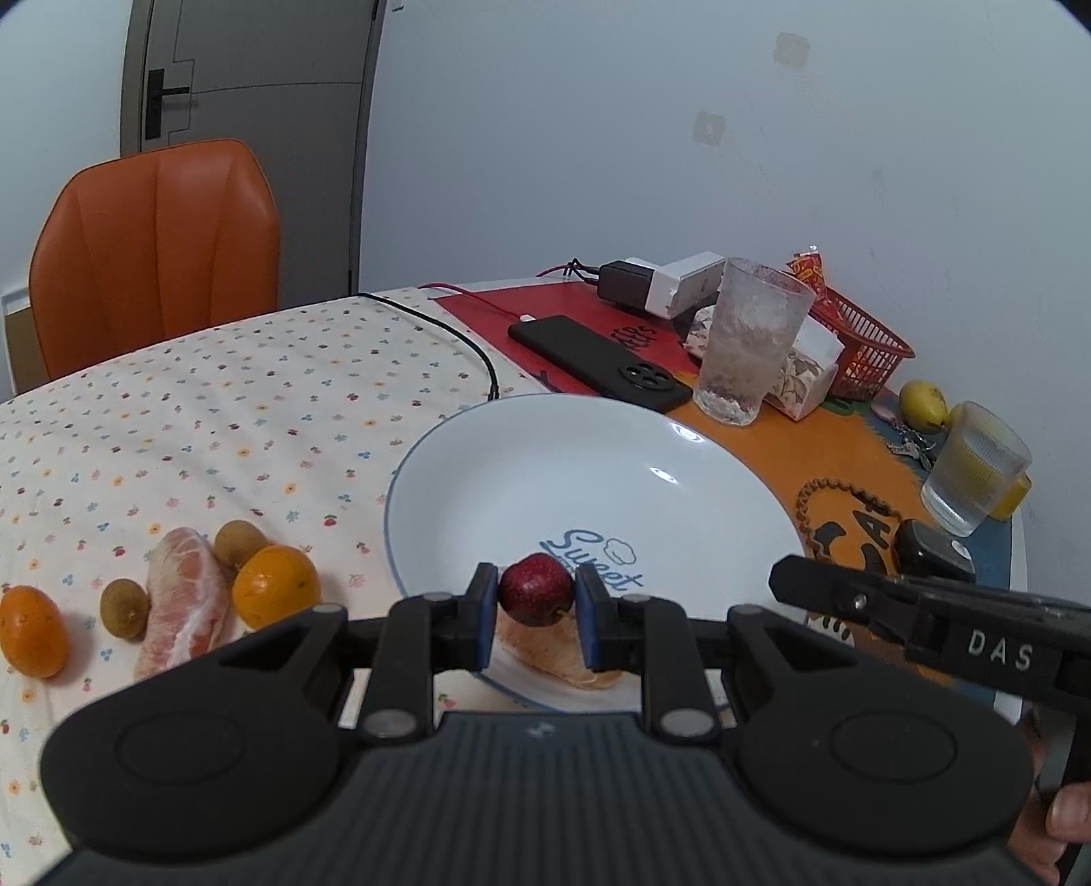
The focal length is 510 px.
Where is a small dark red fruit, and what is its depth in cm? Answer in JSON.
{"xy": [536, 595], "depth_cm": 13.8}
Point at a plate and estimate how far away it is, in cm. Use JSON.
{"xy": [611, 484], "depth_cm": 29.5}
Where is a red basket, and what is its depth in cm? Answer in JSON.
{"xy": [873, 352], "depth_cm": 45.4}
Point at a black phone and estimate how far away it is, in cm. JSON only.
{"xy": [596, 361], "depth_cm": 42.7}
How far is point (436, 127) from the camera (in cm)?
118.4
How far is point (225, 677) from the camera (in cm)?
6.1
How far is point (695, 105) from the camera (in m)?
0.657
